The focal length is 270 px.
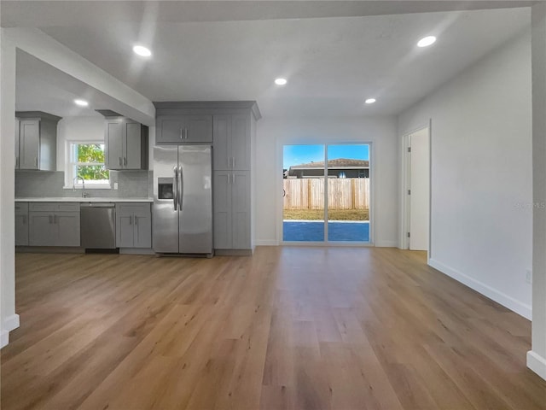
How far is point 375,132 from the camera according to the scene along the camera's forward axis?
5.25 m

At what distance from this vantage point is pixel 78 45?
8.60ft

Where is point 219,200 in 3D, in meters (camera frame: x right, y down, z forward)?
(-0.90, -0.08, 4.57)

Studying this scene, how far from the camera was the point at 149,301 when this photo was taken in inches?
103

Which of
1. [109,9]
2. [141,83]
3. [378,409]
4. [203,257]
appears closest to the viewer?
[378,409]

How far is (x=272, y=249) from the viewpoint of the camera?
5000 mm

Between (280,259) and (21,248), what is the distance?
4.52m

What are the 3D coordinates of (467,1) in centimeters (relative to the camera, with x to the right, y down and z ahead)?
(104, -109, 146)

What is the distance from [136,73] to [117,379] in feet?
10.4

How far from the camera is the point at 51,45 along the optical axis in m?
2.50

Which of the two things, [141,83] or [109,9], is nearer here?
[109,9]

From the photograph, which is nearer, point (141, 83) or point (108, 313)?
point (108, 313)

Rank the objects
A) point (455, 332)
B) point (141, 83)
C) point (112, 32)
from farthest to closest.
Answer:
point (141, 83)
point (112, 32)
point (455, 332)

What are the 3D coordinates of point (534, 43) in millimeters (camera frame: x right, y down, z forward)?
(1546, -956, 1606)

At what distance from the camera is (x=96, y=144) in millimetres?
5426

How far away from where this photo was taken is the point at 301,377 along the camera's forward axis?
1.52 meters

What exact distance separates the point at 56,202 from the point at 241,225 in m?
3.19

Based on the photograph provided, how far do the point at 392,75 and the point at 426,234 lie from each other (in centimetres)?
299

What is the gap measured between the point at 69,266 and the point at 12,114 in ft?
8.53

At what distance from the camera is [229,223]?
456 cm

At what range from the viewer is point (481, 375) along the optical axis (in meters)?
1.54

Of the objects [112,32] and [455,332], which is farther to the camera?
[112,32]

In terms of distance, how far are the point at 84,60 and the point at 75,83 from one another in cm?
26
